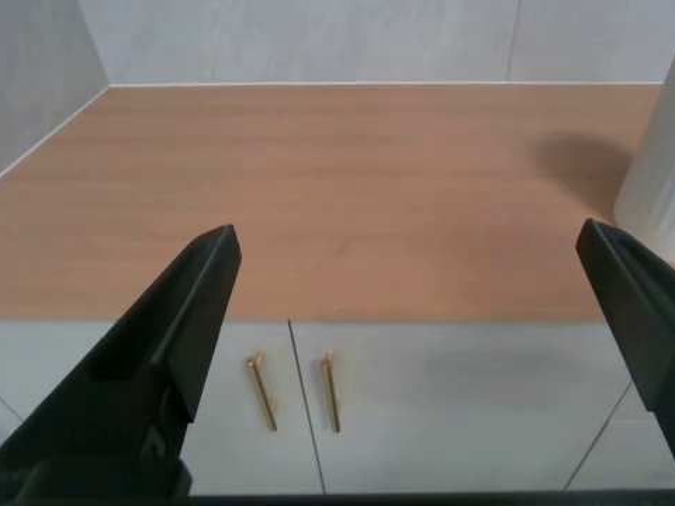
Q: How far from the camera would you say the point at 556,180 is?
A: 604 millimetres
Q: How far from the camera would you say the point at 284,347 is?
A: 505 millimetres
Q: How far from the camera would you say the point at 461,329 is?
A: 468 millimetres
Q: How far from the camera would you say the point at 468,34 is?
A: 830 millimetres
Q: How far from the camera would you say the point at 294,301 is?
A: 454 millimetres
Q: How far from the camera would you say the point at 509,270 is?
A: 472 millimetres
